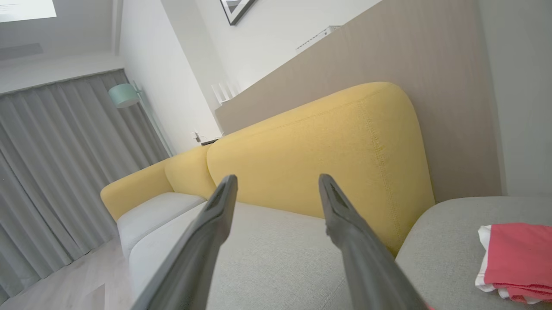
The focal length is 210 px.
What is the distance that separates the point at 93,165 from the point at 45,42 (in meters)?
1.412

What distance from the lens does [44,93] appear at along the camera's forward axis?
2.324 meters

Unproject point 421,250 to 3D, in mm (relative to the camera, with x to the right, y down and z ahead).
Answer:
(274, 164, 390)

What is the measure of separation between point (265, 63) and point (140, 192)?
1.811 metres

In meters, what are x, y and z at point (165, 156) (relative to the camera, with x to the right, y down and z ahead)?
(-1.628, -0.110, 3.100)

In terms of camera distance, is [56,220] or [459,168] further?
[56,220]

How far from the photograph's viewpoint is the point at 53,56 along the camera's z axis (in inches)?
91.89

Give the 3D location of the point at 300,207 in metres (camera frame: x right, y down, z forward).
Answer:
(0.092, 0.164, 0.797)

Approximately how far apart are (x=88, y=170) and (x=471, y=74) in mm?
3495

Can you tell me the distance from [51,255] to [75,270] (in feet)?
1.756

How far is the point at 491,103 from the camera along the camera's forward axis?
0.554 metres

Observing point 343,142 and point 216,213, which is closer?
point 216,213

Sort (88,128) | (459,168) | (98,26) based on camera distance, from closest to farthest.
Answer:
(459,168) < (98,26) < (88,128)

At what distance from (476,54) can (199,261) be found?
79.1 centimetres

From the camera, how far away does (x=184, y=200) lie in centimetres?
157.1

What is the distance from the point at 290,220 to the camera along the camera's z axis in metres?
0.705

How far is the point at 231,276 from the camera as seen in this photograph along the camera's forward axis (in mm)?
524

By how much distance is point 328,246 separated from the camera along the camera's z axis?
511 mm

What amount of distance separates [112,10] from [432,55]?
2.950 meters

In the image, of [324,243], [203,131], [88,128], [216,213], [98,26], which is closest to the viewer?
[216,213]

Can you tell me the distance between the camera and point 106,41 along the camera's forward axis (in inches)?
98.68

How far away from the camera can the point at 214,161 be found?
1254 mm

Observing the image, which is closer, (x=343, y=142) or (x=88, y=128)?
(x=343, y=142)
